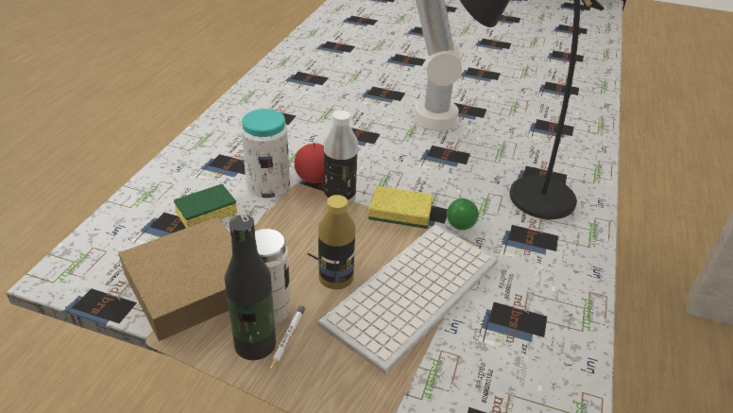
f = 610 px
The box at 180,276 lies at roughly 92 cm from the camera.
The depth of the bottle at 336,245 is 92 cm.
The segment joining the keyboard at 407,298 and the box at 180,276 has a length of 35 cm.
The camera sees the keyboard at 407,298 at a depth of 95 cm.
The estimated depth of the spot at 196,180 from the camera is 118 cm.
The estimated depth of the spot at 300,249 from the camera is 104 cm.
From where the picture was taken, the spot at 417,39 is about 174 cm away.
